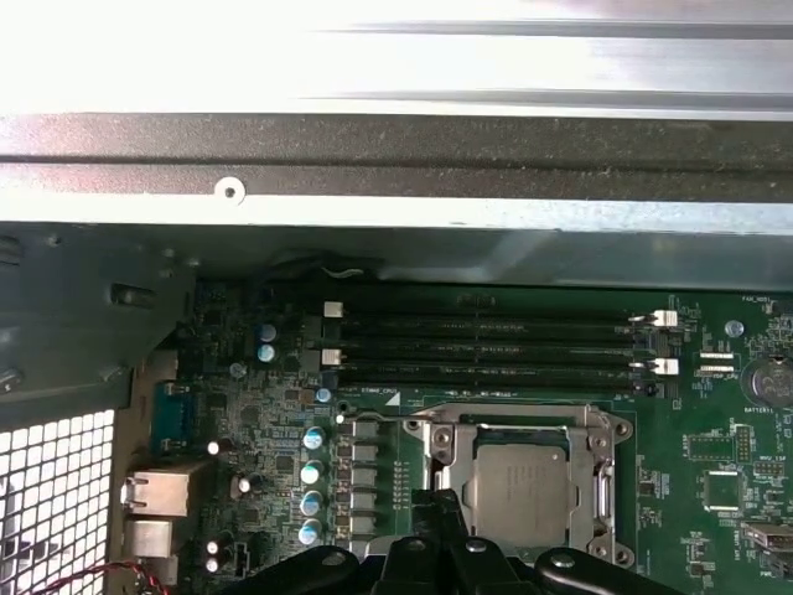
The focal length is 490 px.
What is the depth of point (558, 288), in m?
0.220
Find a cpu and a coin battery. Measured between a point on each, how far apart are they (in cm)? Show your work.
Cpu: pixel (521, 495), depth ~ 21.1 cm
Coin battery: pixel (771, 378), depth ~ 21.5 cm
Gap across the image ~ 12.3 cm
Depth gap = 21.5 - 21.1 = 0.4 cm
Distance = sqrt(gap across the image**2 + depth gap**2) = sqrt(12.3**2 + 0.4**2) = 12.3 cm
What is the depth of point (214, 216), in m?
0.081
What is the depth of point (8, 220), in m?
0.082
